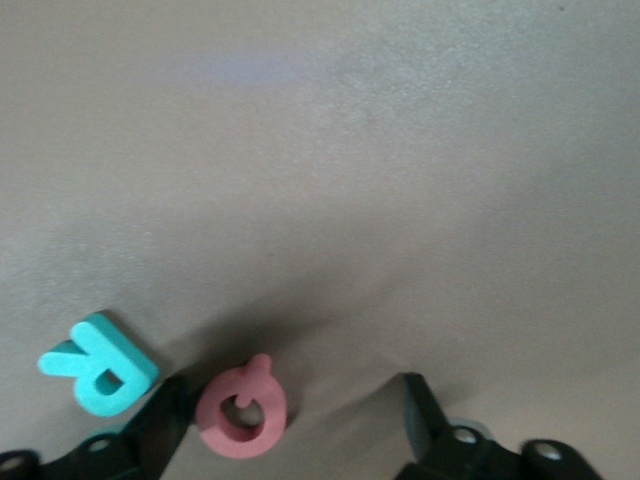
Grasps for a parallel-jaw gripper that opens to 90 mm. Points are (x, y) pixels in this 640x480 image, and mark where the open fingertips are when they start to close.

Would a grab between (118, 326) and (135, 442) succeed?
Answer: No

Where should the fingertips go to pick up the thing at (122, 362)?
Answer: [[59, 405], [152, 324]]

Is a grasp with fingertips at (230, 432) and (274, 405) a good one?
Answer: No

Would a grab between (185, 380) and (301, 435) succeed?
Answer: Yes

